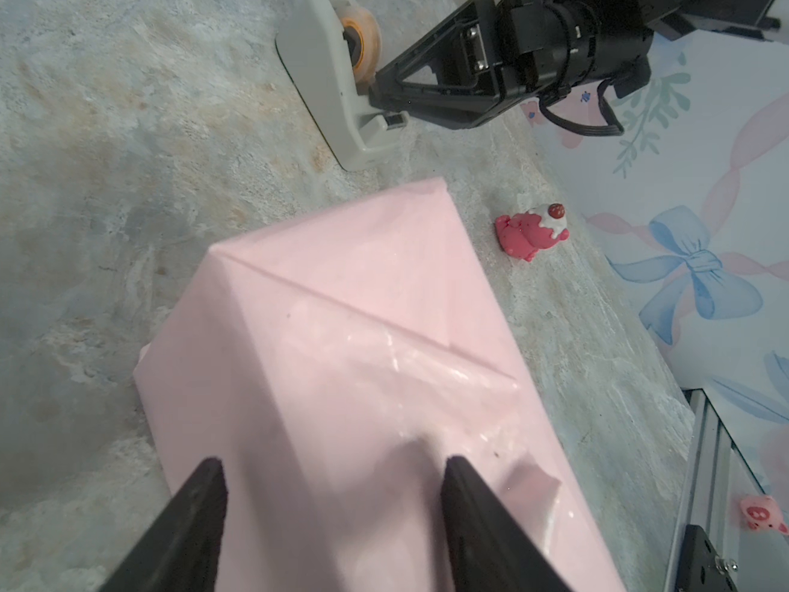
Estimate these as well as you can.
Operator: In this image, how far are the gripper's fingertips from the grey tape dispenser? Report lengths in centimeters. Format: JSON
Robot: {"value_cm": 25.2}
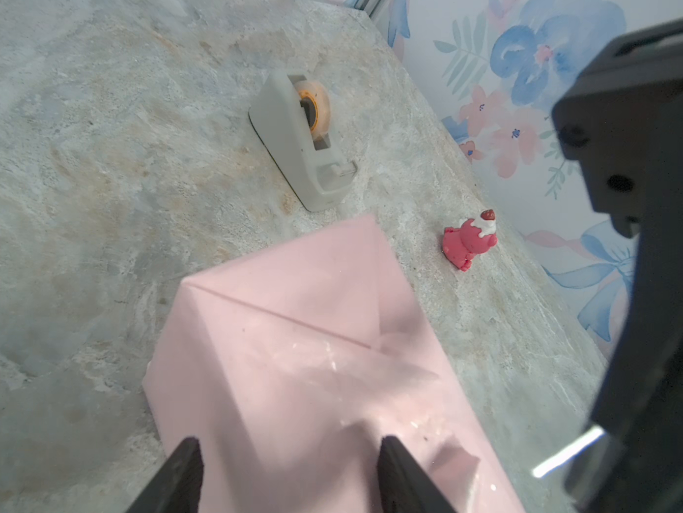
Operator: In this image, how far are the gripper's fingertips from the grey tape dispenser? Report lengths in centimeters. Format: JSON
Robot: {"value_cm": 24.4}
